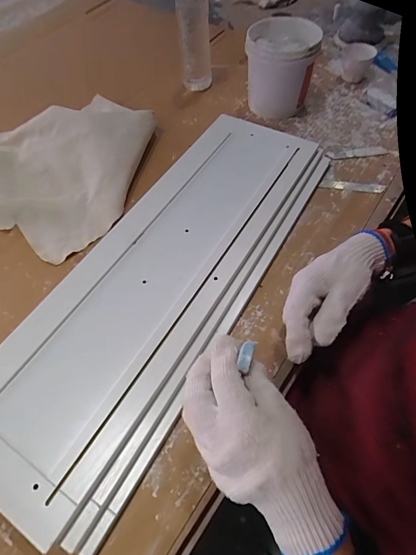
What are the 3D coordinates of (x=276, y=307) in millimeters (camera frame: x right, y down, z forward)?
(86, 37, 425)

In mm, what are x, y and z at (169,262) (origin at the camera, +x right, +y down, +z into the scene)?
(-49, -20, 437)

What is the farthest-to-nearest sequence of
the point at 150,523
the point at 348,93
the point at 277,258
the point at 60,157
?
the point at 348,93
the point at 60,157
the point at 277,258
the point at 150,523

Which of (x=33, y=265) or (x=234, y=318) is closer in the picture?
(x=234, y=318)

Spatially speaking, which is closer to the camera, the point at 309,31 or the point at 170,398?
the point at 170,398

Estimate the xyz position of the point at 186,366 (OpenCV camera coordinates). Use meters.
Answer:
(-0.024, 0.097, 0.369)

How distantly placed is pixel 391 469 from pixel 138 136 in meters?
0.575

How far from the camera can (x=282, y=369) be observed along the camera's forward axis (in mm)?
393

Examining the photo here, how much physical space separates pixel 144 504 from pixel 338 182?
19.85 inches

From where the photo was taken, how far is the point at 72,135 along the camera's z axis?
21.15 inches

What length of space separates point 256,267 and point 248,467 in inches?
10.08

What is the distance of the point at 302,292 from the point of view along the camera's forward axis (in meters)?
0.334

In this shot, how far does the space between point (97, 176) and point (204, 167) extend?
168 millimetres

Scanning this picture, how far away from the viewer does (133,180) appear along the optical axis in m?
0.550

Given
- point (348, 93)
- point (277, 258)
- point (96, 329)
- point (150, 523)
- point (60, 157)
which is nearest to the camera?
point (150, 523)

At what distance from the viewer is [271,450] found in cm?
23.3

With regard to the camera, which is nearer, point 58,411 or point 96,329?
point 58,411

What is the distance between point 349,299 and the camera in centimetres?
33.4

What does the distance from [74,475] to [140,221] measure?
0.984ft

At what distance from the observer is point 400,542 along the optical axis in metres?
0.312

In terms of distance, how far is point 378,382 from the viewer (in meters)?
0.363

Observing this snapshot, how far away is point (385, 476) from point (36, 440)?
35.2 centimetres

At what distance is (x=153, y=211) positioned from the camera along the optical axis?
472 mm
